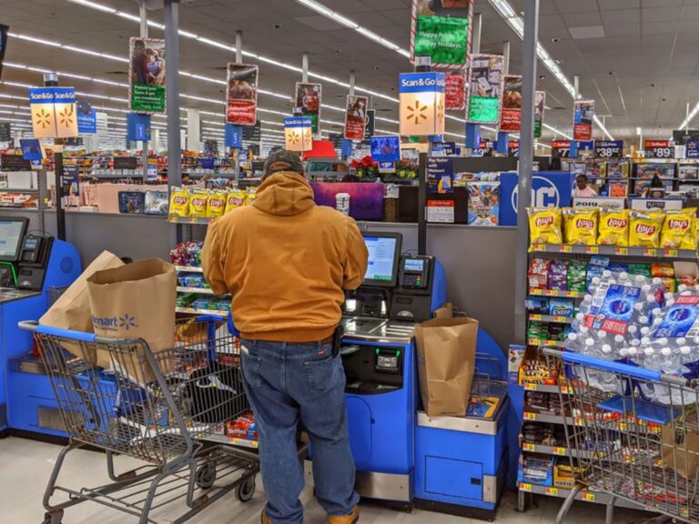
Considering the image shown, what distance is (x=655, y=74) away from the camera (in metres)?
18.5

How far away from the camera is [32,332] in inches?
190

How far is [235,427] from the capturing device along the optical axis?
4.08m

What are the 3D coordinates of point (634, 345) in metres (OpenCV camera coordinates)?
(1.02, 0.30, 2.50)

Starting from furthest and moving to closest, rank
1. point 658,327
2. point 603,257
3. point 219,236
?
point 603,257 > point 219,236 > point 658,327

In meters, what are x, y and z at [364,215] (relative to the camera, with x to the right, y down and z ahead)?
(0.10, -0.31, 4.64)

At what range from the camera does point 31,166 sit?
9.85 m

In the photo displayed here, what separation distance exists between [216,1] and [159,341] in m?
9.15

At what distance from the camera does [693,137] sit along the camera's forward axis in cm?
1732

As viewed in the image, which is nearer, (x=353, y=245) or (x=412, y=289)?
(x=353, y=245)

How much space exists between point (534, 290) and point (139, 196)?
337cm

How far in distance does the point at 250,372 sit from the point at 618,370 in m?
1.55

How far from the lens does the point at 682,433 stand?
101 inches

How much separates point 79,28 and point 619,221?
487 inches

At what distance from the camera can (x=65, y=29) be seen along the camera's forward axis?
13.3 metres

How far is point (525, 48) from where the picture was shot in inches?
155

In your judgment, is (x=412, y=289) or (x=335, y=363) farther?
(x=412, y=289)

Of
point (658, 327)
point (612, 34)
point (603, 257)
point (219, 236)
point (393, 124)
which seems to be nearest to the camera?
point (658, 327)

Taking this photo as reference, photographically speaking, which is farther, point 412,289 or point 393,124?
point 393,124

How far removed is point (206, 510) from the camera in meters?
3.77

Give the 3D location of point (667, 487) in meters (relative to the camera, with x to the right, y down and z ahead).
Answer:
(1.15, 0.82, 2.55)

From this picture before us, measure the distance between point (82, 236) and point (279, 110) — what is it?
23.1m

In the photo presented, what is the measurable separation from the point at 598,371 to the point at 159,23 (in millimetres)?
12112
